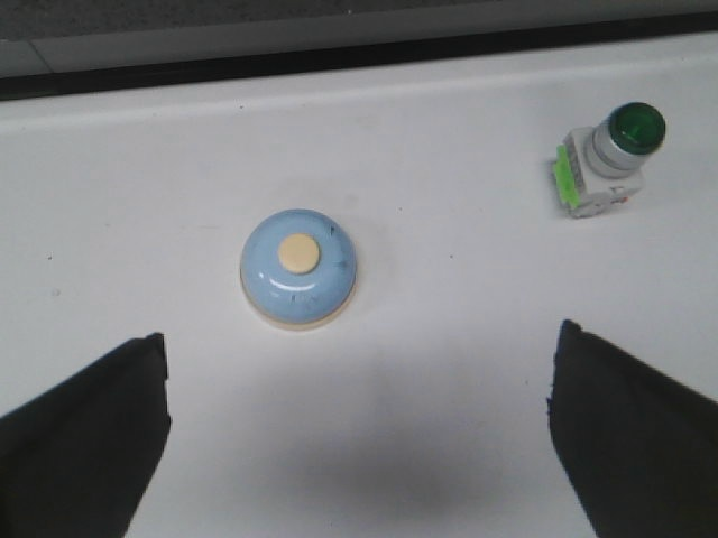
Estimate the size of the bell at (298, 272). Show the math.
Physical span ≈ 6.2 cm
Edges: (298, 210), (298, 328)
Span in the image = 328 - 210 = 118 px
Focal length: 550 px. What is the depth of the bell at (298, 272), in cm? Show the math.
Depth = focal length * physical span / span in the image = 550 * 6.2 / 118 = 28.9 cm
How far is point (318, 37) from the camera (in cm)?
32.4
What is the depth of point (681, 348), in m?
0.305
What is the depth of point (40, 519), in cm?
7.1
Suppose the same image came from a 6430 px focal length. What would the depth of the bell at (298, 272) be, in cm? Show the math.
Depth = focal length * physical span / span in the image = 6430 * 6.2 / 118 = 337.8 cm
